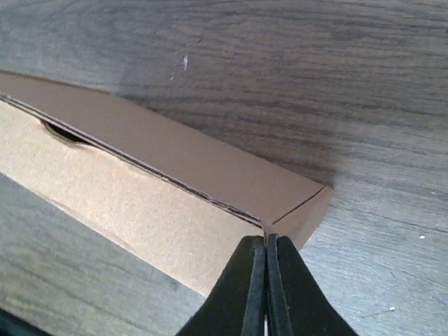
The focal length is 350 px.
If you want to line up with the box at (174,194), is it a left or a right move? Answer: Pretty sure it's left.
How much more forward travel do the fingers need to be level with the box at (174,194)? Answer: Something like 2.9 cm.
